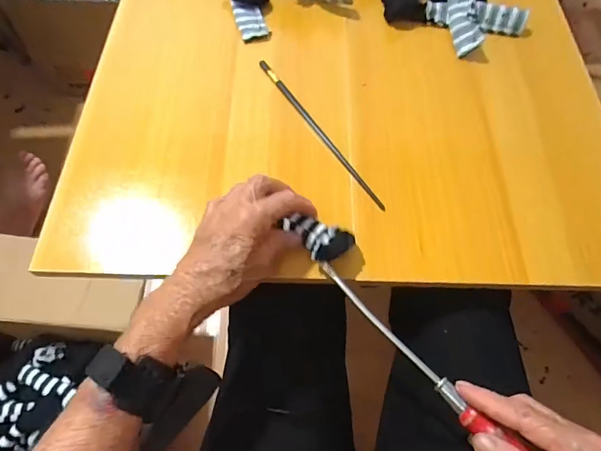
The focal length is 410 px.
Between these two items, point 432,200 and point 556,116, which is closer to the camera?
point 432,200

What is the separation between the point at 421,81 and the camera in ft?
1.62

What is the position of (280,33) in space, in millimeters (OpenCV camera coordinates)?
(-26, -246, 528)

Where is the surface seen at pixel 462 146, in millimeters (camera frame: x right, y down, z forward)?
(177, -86, 453)

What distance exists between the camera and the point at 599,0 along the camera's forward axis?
138.8cm

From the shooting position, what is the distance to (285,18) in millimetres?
543

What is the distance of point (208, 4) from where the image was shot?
0.57 meters

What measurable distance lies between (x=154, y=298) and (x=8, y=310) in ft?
1.51

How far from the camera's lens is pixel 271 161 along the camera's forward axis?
0.43 meters

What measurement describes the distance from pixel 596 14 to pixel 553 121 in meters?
1.29

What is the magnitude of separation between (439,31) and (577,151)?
0.733 feet

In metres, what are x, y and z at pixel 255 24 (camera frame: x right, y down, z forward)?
(-0.057, -0.254, 0.522)

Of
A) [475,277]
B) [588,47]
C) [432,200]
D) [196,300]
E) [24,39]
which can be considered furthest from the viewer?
[588,47]

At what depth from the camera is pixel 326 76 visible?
49.6 cm

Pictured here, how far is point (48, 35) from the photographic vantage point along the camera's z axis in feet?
3.62

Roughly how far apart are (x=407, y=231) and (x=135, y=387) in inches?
10.61

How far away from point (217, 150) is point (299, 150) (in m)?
0.09

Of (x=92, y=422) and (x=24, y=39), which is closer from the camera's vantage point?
(x=92, y=422)

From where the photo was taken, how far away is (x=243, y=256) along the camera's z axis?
0.32 meters

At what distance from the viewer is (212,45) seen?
51.8cm

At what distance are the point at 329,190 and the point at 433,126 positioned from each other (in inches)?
5.88

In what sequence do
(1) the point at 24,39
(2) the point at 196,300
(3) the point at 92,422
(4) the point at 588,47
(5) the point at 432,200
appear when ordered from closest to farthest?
(3) the point at 92,422, (2) the point at 196,300, (5) the point at 432,200, (1) the point at 24,39, (4) the point at 588,47
